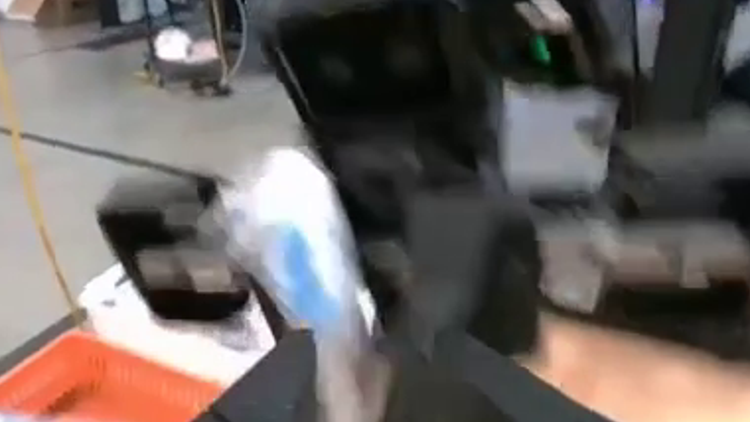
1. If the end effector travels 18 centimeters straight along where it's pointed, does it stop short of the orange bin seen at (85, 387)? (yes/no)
yes
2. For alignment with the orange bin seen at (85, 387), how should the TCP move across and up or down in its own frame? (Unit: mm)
left 183 millimeters, then down 214 millimeters
